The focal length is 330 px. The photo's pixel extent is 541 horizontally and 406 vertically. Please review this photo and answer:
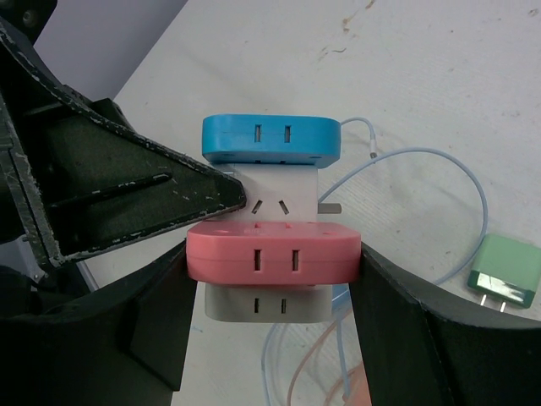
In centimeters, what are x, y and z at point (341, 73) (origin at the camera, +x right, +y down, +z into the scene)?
(7.3, -15.3, 37.6)

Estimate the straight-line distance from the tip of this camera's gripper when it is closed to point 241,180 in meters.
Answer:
0.035

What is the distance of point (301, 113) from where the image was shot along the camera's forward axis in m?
0.385

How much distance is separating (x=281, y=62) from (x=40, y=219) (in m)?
0.364

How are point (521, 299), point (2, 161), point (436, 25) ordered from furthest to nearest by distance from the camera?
point (436, 25) → point (521, 299) → point (2, 161)

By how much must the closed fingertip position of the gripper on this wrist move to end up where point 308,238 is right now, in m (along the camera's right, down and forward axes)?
(0.012, -0.008, -0.035)

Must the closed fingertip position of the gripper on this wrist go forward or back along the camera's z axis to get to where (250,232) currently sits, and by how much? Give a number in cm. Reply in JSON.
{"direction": "back", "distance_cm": 2.6}

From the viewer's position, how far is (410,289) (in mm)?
89

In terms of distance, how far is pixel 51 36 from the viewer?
0.484 meters

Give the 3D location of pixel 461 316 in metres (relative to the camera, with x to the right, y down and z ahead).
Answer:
(0.036, 0.022, 0.065)

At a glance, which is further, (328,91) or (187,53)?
(187,53)

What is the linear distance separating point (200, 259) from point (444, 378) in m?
0.080

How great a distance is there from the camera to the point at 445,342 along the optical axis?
6.1cm

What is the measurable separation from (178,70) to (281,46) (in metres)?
0.173

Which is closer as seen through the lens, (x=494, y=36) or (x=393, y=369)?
(x=393, y=369)

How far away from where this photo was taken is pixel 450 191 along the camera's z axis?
0.293 meters

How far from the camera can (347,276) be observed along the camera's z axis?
0.117 m

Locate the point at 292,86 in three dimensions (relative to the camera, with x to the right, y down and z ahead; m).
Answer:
(0.018, -0.147, 0.401)

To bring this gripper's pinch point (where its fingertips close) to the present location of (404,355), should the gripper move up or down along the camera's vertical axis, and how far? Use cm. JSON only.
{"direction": "down", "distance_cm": 1.8}

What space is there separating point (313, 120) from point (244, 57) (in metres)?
0.360

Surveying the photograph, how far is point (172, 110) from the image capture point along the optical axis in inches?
19.01

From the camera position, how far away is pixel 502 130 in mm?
288

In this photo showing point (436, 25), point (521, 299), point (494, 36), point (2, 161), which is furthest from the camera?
point (436, 25)

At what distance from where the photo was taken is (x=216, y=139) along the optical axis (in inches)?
5.42

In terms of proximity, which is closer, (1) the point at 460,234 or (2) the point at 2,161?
(2) the point at 2,161

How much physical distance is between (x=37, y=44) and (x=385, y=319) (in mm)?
603

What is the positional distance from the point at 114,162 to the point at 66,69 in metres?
0.506
